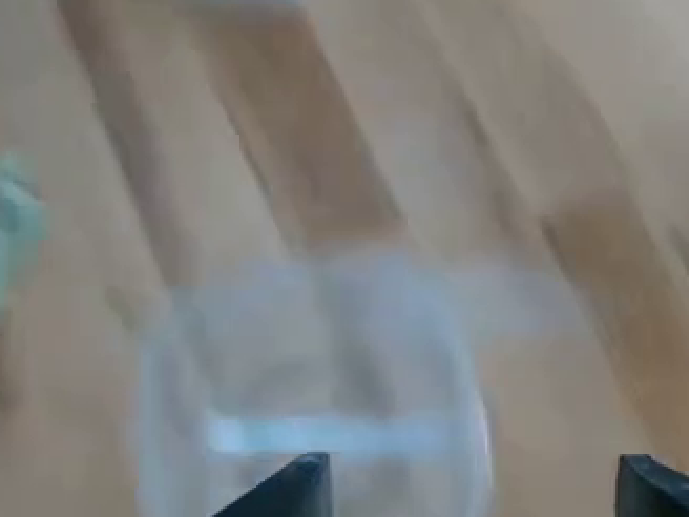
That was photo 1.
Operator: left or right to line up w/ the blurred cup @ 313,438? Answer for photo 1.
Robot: Left
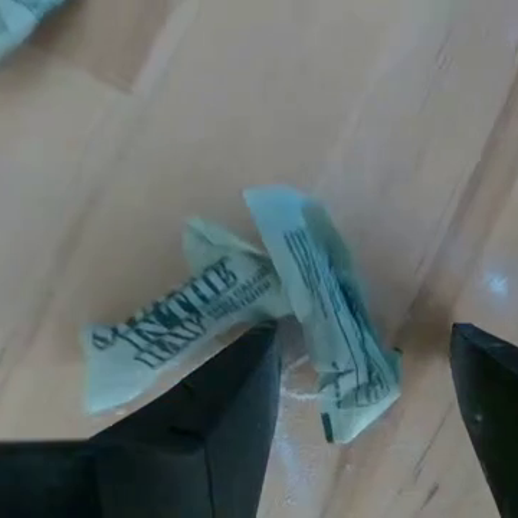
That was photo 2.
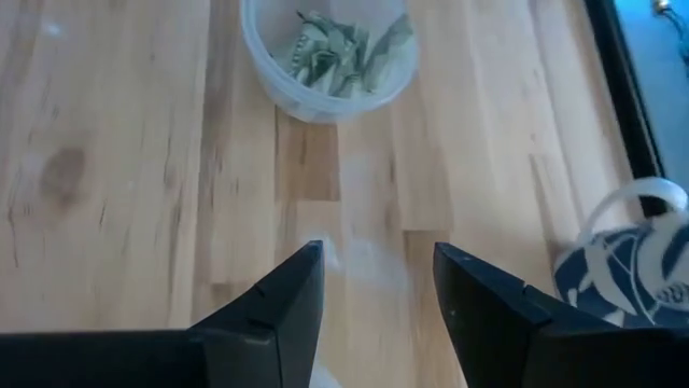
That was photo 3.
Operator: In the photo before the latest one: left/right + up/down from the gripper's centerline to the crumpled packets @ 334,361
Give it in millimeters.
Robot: 8 millimeters to the left / 1 millimeter down
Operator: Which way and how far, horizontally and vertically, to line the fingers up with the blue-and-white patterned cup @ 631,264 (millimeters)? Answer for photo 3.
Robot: 169 millimeters to the right / 63 millimeters down
